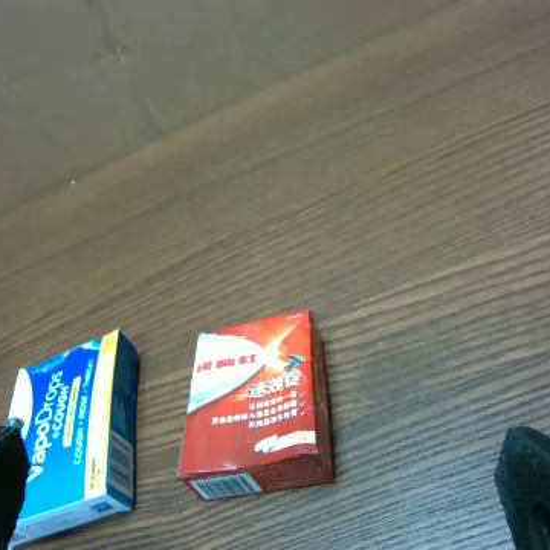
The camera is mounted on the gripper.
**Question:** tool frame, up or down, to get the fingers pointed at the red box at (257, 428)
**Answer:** down

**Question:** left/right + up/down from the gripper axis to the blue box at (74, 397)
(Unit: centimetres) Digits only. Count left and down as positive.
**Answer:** 11.3, 12.5

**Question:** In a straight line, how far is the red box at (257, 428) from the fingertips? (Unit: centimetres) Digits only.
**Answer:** 14.8

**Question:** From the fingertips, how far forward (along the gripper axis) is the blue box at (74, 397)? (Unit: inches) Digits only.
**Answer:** 6.8

